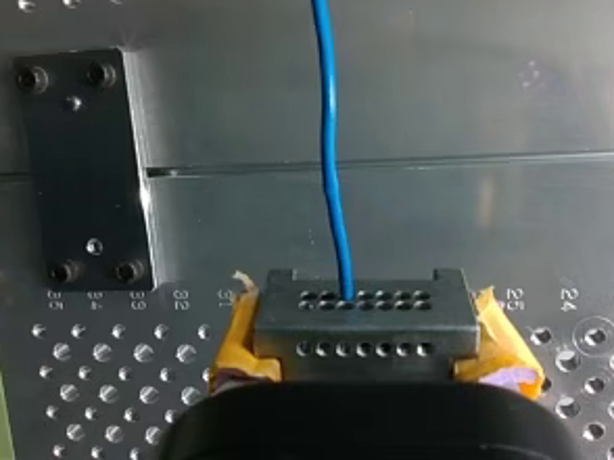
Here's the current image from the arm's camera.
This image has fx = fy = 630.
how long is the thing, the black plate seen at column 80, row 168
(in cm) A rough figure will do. 10 cm.
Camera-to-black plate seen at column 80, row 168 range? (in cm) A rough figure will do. 26 cm.
